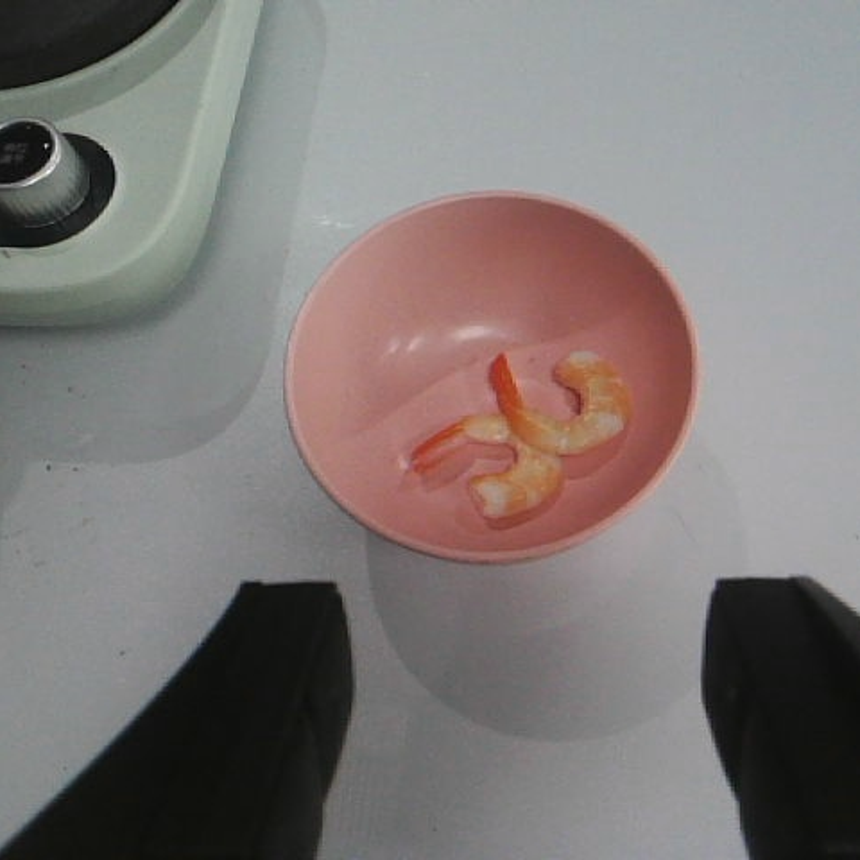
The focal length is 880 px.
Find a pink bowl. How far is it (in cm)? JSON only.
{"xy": [466, 278], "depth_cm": 33.1}
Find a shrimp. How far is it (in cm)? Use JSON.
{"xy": [606, 398], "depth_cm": 32.1}
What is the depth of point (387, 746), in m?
0.293
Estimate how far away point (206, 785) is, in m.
0.078
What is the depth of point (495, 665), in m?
0.303
